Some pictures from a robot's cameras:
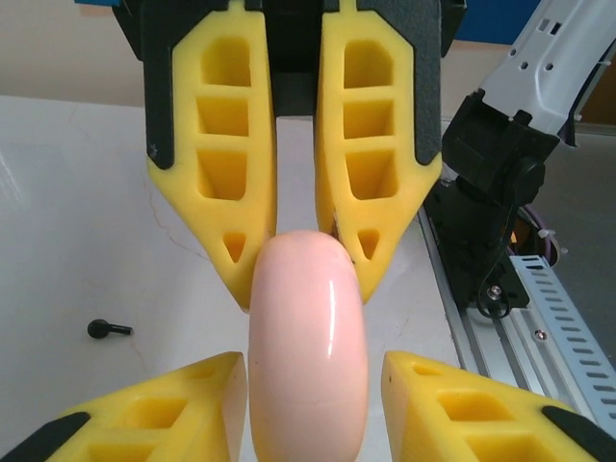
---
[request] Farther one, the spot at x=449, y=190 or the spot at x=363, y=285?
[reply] the spot at x=449, y=190
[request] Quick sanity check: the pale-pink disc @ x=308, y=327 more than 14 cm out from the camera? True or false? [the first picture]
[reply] false
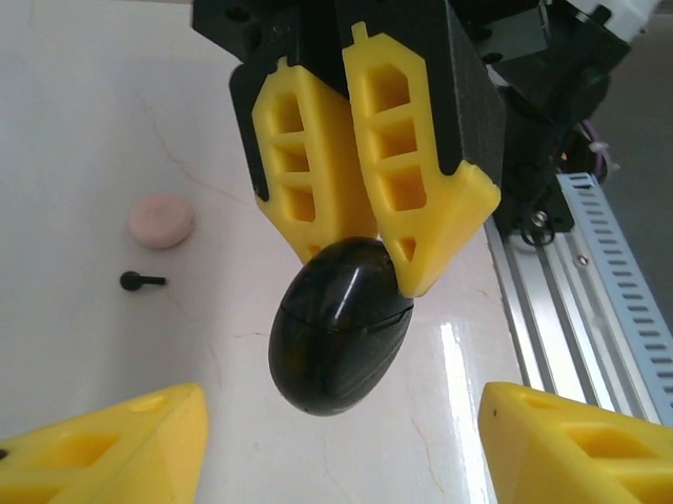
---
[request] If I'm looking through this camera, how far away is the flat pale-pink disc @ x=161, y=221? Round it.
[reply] around 33 cm
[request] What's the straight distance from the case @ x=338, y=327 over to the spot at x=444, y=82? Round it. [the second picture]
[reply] around 6 cm
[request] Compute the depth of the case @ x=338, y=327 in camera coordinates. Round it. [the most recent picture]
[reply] around 9 cm
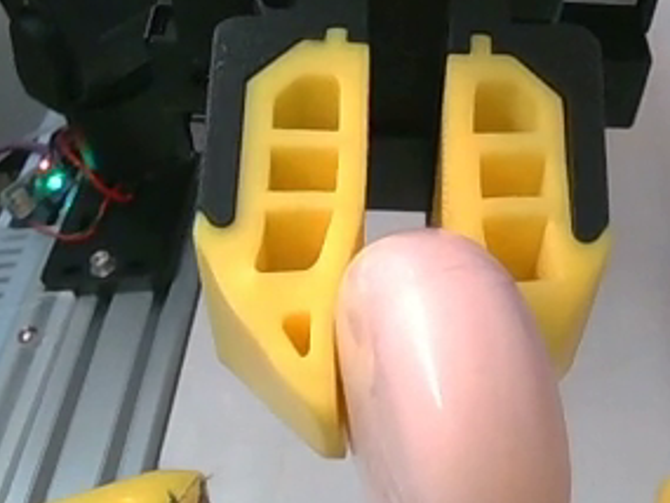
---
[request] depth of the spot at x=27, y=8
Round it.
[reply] around 45 cm
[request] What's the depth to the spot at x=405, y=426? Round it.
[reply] around 11 cm
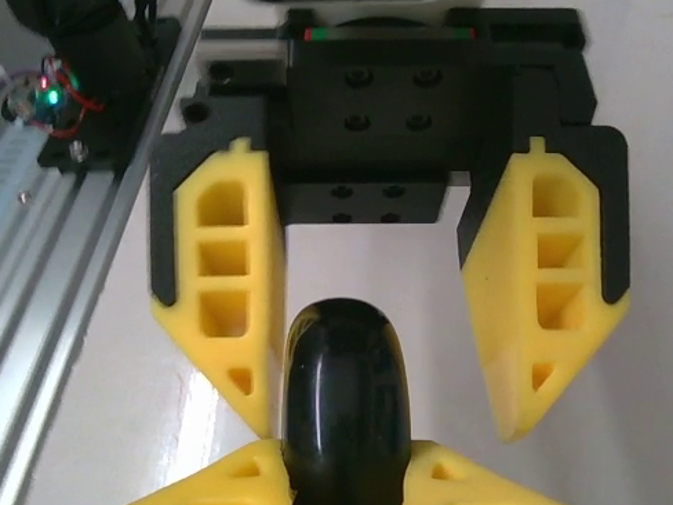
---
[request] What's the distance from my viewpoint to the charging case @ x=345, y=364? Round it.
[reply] around 8 cm
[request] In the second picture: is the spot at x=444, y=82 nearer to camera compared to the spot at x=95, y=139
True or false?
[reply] true
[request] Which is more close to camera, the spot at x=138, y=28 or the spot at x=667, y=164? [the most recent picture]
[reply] the spot at x=667, y=164
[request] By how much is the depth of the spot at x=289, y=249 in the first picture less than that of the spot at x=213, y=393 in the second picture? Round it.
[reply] 21 cm
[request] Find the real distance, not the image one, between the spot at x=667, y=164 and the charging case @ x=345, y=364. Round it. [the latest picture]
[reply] around 35 cm
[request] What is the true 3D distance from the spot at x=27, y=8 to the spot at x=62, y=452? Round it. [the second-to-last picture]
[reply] around 21 cm
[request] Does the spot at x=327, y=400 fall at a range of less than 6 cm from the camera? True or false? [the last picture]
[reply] false
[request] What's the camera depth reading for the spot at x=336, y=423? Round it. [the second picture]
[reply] around 28 cm
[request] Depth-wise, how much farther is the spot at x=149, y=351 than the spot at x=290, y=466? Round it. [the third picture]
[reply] around 7 cm
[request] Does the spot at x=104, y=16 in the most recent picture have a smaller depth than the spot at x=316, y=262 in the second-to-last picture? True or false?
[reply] false
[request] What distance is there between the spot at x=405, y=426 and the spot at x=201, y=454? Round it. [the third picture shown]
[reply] around 32 cm
